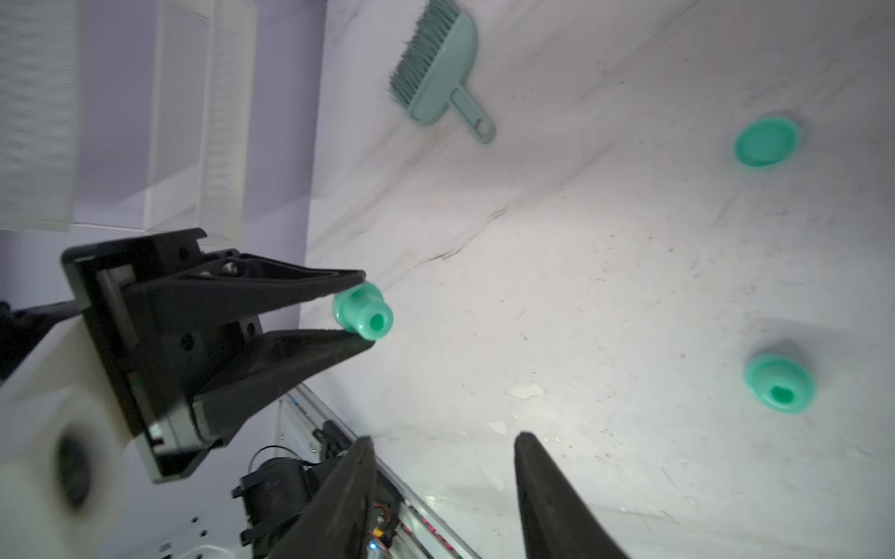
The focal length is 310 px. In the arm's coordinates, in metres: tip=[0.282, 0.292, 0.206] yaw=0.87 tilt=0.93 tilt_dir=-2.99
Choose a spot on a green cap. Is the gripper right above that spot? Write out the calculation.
Green cap: at (778, 379)
Spot straight below the gripper: (629, 367)
Error right in the picture ≈ 0.074 m
Error up in the picture ≈ 0.009 m (measured in the arm's xy plane; from this camera angle, the point appears below the landing spot)
Picture right, in the arm's axes = (cos(yaw), sin(yaw)) = (cos(0.87), sin(0.87)) = (0.645, 0.764)
Picture up, in the arm's axes = (-sin(yaw), cos(yaw)) = (-0.764, 0.645)
Move = error right · picture right + error up · picture up = 0.074 · (0.645, 0.764) + 0.009 · (-0.764, 0.645) = (0.041, 0.062) m
Goal = tip + move = (0.282, 0.292) + (0.041, 0.062) = (0.323, 0.354) m
Distance to move = √(0.041² + 0.062²) = 0.074 m
Lined up (within 0.02 m)? 0.074 ≥ 0.02, so no
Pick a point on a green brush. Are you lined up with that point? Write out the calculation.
Green brush: at (430, 74)
Spot straight below the gripper: (629, 367)
Error right in the picture ≈ -0.190 m
Error up in the picture ≈ 0.292 m
Picture right, in the arm's axes = (cos(yaw), sin(yaw)) = (cos(0.87), sin(0.87)) = (0.645, 0.764)
Picture up, in the arm's axes = (-sin(yaw), cos(yaw)) = (-0.764, 0.645)
Move = error right · picture right + error up · picture up = -0.190 · (0.645, 0.764) + 0.292 · (-0.764, 0.645) = (-0.346, 0.043) m
Goal = tip + move = (0.282, 0.292) + (-0.346, 0.043) = (-0.064, 0.335) m
Distance to move = √((-0.346)² + 0.043²) = 0.349 m
Lined up (within 0.02 m)? 0.349 ≥ 0.02, so no
